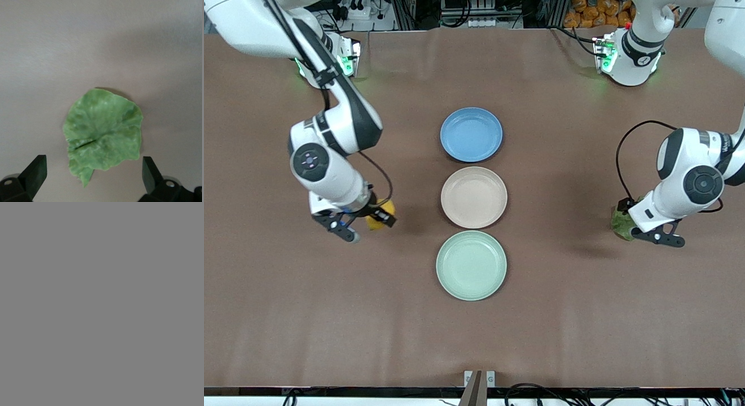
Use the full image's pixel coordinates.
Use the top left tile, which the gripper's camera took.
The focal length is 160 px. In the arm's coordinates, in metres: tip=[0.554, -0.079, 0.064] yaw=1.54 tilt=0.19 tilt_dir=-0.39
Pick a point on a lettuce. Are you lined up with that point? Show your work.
Lettuce: pixel (104, 134)
Where the gripper would land: (99, 141)
Gap right in the picture ≈ 0.006 m
Gap up in the picture ≈ 0.009 m
Picture right, in the arm's axes = (cos(yaw), sin(yaw)) = (cos(1.54), sin(1.54)) = (0.031, 1.000)
Picture up, in the arm's axes = (-sin(yaw), cos(yaw)) = (-1.000, 0.031)
Move = gap right × picture right + gap up × picture up = 0.006 × (0.031, 1.000) + 0.009 × (-1.000, 0.031) = (-0.009, 0.006) m
Goal = tip + move = (0.554, -0.079) + (-0.009, 0.006) = (0.545, -0.073) m
Distance to move = √((-0.009)² + 0.006²) = 0.011 m
Lined up (within 0.02 m)? 0.011 < 0.02, so yes
